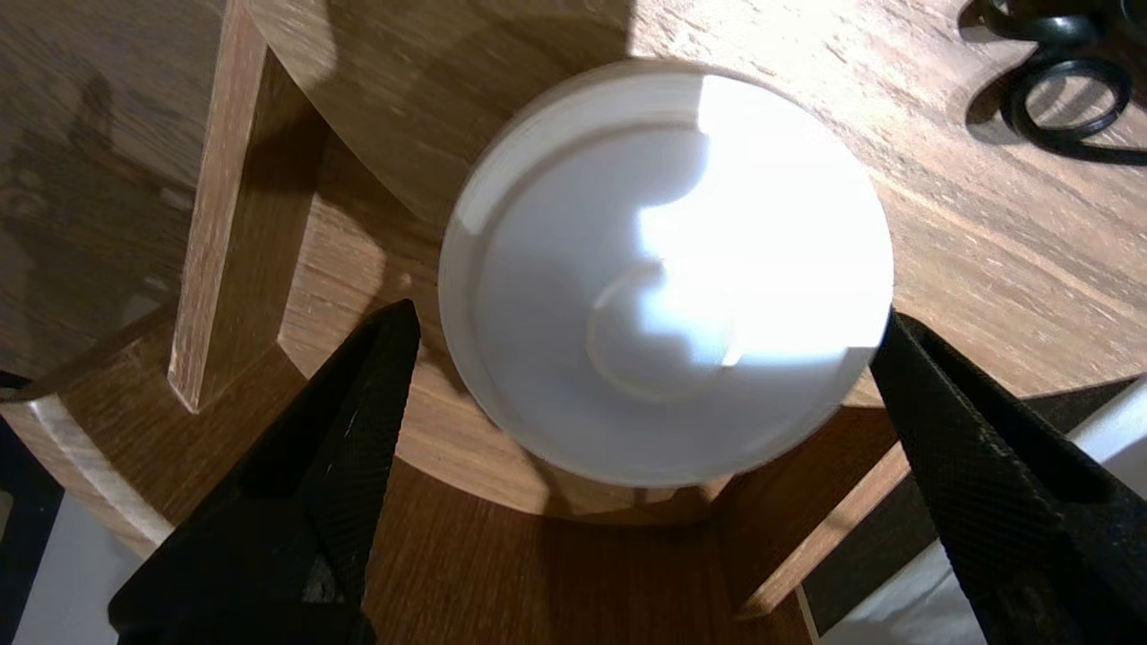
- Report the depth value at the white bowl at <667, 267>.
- Somewhere near 9.1cm.
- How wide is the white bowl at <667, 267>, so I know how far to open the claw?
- Just about 7.5cm.
